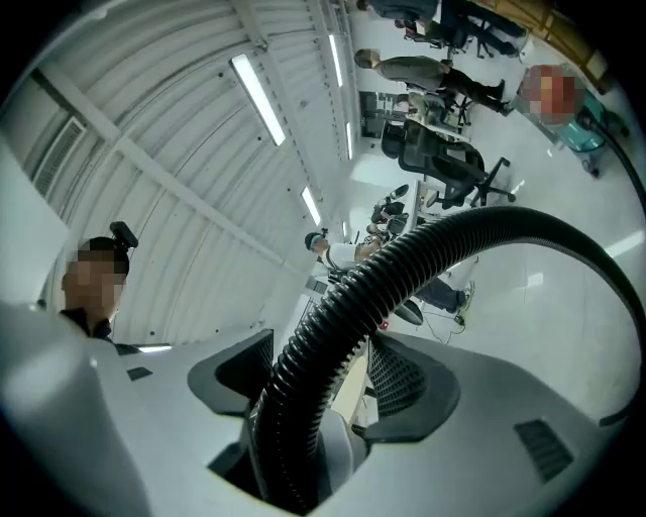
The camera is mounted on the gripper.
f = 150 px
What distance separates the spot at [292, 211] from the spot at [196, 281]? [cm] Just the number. 234.4
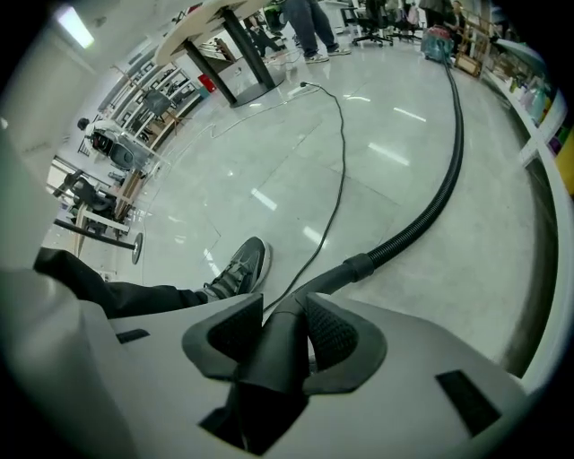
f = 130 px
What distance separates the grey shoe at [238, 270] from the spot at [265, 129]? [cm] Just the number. 65.9
